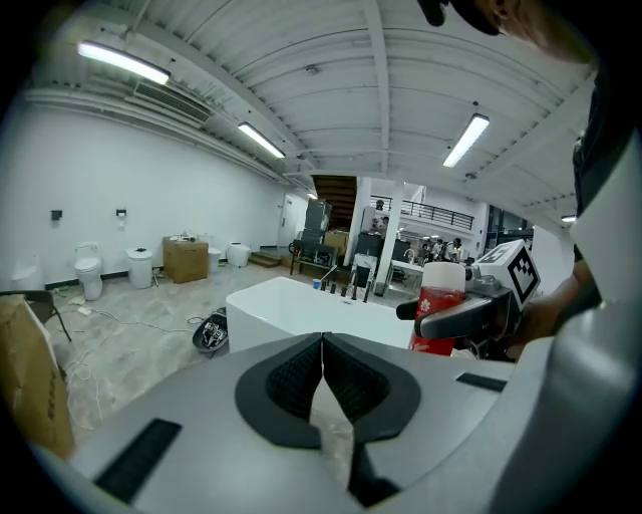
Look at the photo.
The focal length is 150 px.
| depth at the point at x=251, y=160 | 2.98 metres |
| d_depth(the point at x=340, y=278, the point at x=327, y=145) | 1.02 metres |
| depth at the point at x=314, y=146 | 2.76 metres |
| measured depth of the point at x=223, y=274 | 2.77 metres |
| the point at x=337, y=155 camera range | 3.04 metres |
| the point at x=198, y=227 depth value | 2.67 metres |
